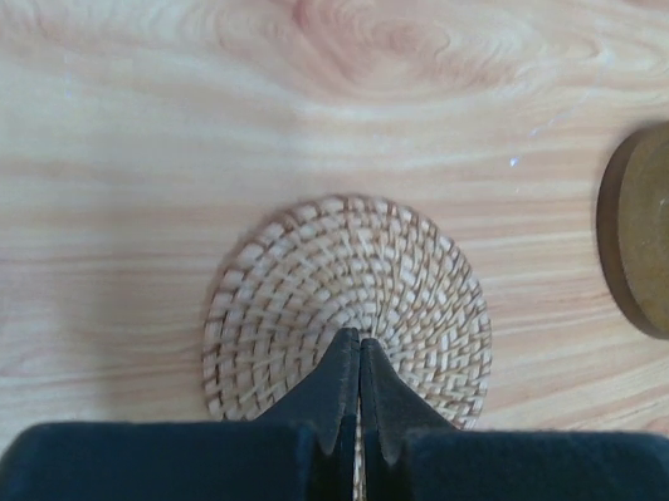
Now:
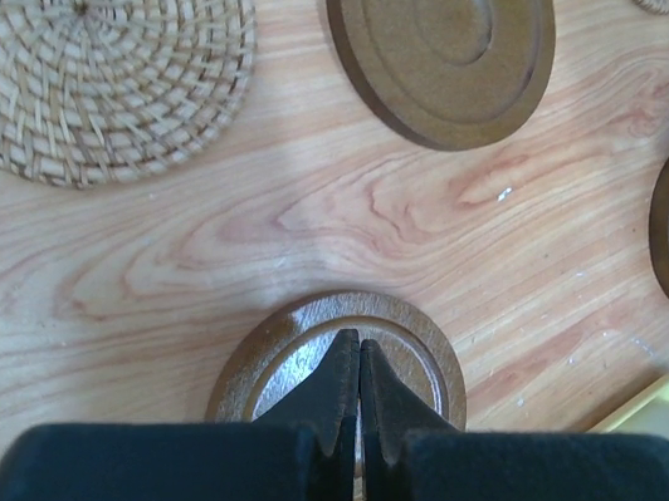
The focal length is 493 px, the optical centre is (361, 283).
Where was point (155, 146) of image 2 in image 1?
hidden
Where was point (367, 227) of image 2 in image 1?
hidden
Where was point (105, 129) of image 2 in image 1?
hidden
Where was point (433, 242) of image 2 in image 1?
out of view
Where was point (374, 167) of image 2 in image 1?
hidden
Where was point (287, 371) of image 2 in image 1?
out of view
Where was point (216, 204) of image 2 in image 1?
hidden
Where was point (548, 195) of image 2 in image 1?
out of view
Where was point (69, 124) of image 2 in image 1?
hidden
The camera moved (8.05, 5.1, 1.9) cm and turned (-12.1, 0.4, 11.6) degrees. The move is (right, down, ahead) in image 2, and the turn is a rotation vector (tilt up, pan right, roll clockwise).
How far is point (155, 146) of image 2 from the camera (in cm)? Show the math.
Match in image 1: hidden, so can't triangulate
Depth by eye ≈ 15.7 cm
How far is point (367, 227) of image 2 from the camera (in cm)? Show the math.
Match in image 1: hidden, so can't triangulate
Depth by eye ≈ 19.8 cm
